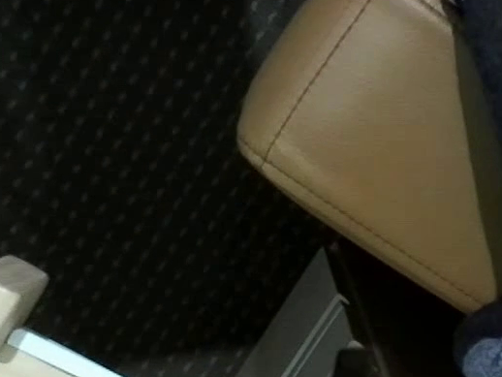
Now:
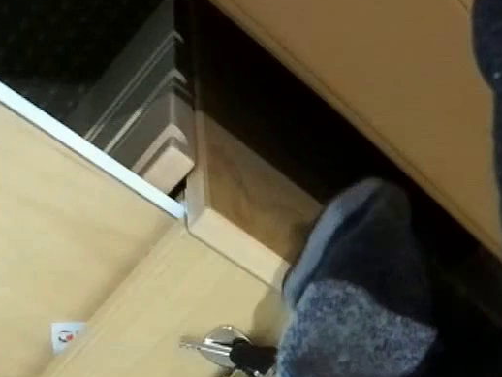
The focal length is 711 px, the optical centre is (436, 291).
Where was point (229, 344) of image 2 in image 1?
out of view
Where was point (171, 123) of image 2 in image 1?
out of view
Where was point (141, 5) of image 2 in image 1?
[290, 265]
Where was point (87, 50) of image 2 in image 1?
[243, 315]
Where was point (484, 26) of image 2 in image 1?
moved
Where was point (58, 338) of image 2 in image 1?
out of view
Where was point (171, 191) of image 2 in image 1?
out of view
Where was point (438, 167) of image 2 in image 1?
out of view
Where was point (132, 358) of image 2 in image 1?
out of view
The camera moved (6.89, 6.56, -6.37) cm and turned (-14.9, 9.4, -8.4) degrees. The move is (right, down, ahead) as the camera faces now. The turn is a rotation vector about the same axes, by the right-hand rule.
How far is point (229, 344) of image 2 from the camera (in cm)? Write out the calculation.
In image 1: out of view, so can't triangulate
Estimated depth ≈ 44.2 cm
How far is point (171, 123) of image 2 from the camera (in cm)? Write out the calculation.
In image 1: out of view, so can't triangulate
Estimated depth ≈ 47.3 cm
